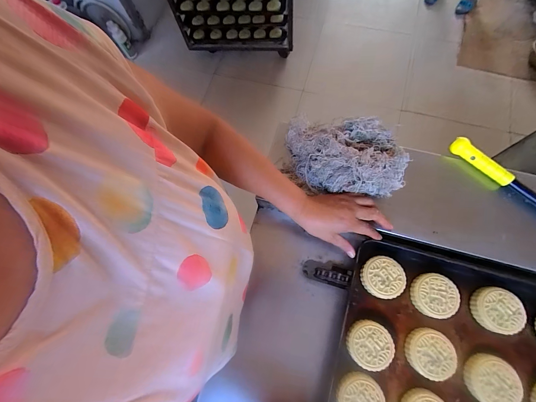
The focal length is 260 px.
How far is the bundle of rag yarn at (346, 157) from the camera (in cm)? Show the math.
Edge pixels: (286, 148), (410, 159)
Physical size ~ 22.6 cm
Size in pixels = sqrt((410 - 286)**2 + (159 - 148)**2) = 124 px
Distance = focal length * physical size / size in pixels = 260 * 22.6 / 124 = 47.4 cm
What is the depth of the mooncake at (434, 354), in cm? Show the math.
Edge pixels: (431, 328), (431, 380)
Physical size ~ 8.5 cm
Size in pixels = 380 - 328 = 52 px
Distance = focal length * physical size / size in pixels = 260 * 8.5 / 52 = 42.5 cm
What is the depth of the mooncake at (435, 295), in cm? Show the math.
Edge pixels: (409, 295), (460, 295)
Physical size ~ 8.7 cm
Size in pixels = 460 - 409 = 51 px
Distance = focal length * physical size / size in pixels = 260 * 8.7 / 51 = 44.4 cm
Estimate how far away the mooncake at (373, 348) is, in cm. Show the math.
Edge pixels: (370, 320), (370, 371)
Physical size ~ 8.5 cm
Size in pixels = 371 - 320 = 51 px
Distance = focal length * physical size / size in pixels = 260 * 8.5 / 51 = 43.3 cm
